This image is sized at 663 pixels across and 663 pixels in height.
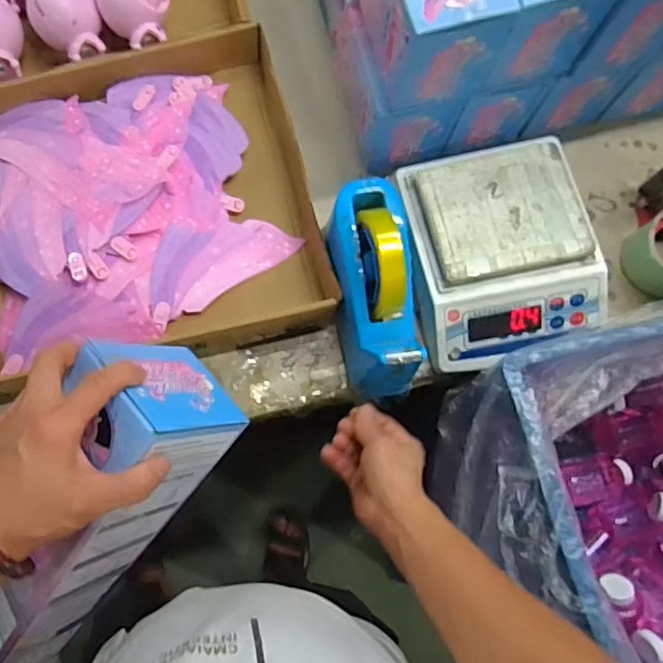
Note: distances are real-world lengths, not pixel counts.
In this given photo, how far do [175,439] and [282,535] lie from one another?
3.212 feet

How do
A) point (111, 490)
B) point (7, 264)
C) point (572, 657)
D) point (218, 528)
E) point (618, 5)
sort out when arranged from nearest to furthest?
point (111, 490) → point (572, 657) → point (618, 5) → point (7, 264) → point (218, 528)

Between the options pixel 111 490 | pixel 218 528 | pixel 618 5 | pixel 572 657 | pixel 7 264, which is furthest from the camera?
pixel 218 528

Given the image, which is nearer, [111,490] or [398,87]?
[111,490]

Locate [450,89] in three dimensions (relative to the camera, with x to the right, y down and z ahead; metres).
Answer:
(0.105, -0.229, 0.581)

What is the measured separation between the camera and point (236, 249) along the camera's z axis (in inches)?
25.13

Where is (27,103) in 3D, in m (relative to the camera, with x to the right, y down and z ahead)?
(-0.377, -0.283, 0.647)

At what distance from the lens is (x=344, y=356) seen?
0.626m

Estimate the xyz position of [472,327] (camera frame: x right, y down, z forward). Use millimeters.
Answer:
(135, -3, 619)

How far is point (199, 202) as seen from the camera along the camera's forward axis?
64.5 cm

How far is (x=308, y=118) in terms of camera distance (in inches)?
28.14

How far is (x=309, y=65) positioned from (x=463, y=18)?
28.1 centimetres

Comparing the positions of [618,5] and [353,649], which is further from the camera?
[618,5]

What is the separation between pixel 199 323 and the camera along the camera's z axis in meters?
0.612

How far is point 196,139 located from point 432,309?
333 millimetres

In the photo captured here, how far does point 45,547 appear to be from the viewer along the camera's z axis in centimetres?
35.6

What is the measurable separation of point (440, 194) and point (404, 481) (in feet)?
0.964

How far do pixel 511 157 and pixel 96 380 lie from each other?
1.609 ft

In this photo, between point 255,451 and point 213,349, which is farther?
point 255,451

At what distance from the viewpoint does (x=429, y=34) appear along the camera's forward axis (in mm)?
499

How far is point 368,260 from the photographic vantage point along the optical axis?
1.870 ft

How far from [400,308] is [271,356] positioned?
0.495 ft

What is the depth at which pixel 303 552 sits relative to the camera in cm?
122.9
